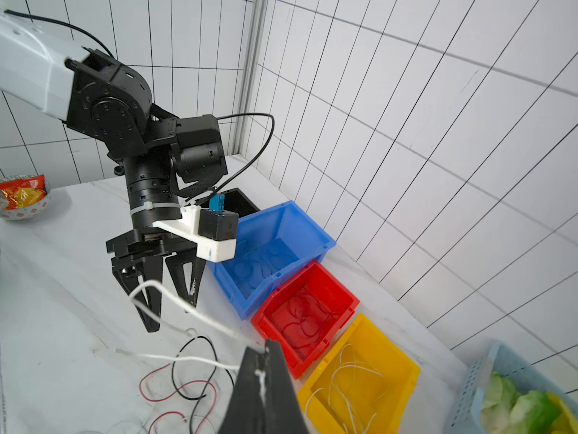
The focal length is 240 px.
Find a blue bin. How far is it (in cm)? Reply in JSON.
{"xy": [280, 240], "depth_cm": 65.7}
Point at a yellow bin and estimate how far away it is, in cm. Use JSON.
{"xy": [372, 374], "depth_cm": 45.6}
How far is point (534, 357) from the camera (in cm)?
44.4
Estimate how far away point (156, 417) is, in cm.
35.1
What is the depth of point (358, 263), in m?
0.695
